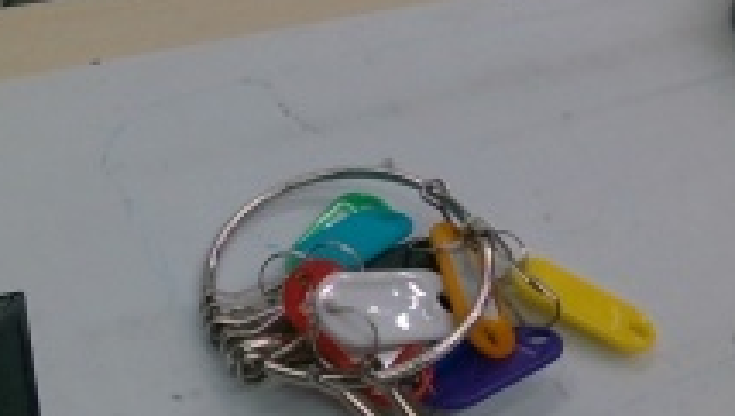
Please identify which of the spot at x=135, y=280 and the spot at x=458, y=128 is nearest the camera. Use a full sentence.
Weighing the spot at x=135, y=280 against the spot at x=458, y=128 for camera distance, the nearer is the spot at x=135, y=280.
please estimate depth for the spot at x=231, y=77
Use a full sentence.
Along the camera's viewing axis, the spot at x=231, y=77 is 29.6cm out.
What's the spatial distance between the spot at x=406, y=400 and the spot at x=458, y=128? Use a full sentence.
The spot at x=406, y=400 and the spot at x=458, y=128 sit about 13.4cm from each other.
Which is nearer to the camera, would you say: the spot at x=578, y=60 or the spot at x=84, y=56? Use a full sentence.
Of the spot at x=84, y=56 and the spot at x=578, y=60, the one nearer the lens is the spot at x=84, y=56.
